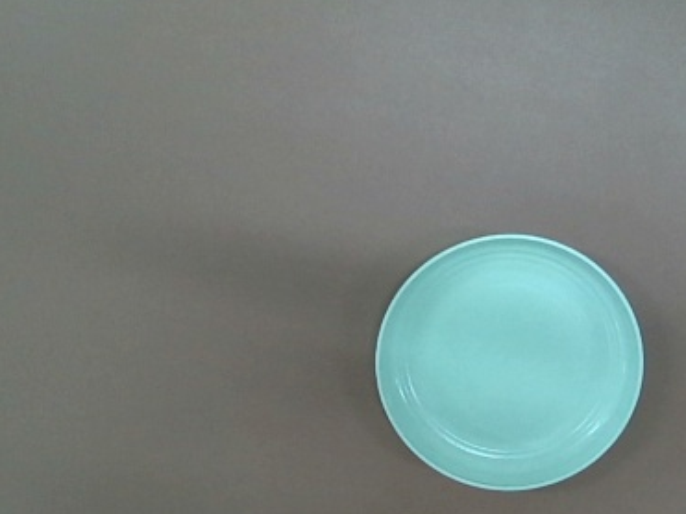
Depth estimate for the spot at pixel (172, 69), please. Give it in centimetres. 55.6
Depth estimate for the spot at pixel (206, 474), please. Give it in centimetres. 59.7
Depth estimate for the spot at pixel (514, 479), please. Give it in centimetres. 52.7
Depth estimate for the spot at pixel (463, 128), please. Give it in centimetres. 52.1
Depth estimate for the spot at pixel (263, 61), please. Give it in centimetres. 54.2
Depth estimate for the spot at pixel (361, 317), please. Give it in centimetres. 55.5
